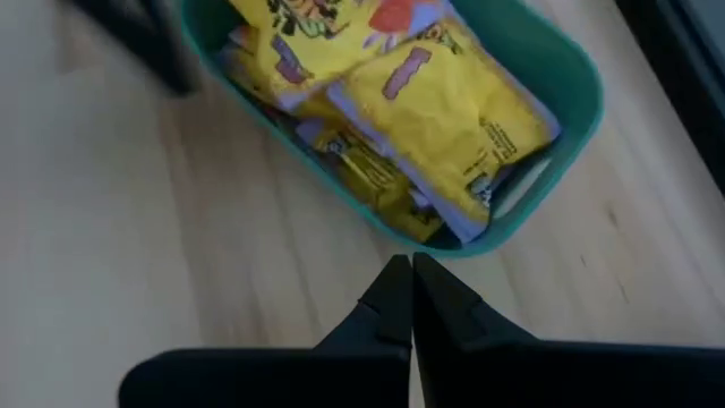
**Question:** To protect a centred gripper from the teal bin seen at 542,57, on which side should a bumper pad go, left or right?
**Answer:** Right

**Question:** Suppose another picture is butted against this photo's left edge. Is the teal bin seen at 542,57 nearer that shared border than the opposite edge?
**Answer:** No

